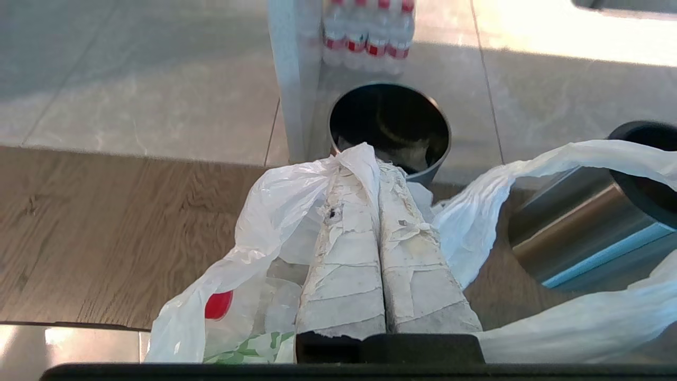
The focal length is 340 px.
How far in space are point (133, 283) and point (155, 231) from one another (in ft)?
0.388

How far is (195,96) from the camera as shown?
3.186 feet

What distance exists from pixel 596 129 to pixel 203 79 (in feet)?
3.865

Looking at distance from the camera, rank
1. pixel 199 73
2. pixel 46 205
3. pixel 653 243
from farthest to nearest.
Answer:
pixel 199 73, pixel 46 205, pixel 653 243

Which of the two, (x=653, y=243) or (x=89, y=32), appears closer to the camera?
(x=653, y=243)

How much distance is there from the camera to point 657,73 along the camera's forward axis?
114.4cm

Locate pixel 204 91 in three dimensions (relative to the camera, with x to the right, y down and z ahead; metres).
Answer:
(-0.388, -0.296, 0.982)

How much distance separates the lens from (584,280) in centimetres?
72.4

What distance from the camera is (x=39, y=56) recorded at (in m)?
1.025

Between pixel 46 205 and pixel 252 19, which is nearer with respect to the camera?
pixel 46 205

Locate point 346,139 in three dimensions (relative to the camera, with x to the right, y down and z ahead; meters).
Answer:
(0.015, -0.102, 0.647)

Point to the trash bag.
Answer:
[249, 254]

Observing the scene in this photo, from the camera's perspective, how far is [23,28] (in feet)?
3.541

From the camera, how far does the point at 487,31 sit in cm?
119.8

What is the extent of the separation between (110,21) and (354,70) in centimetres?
83.0

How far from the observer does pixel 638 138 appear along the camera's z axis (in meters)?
0.587

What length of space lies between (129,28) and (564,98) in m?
1.412

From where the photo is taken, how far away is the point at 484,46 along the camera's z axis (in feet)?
3.793
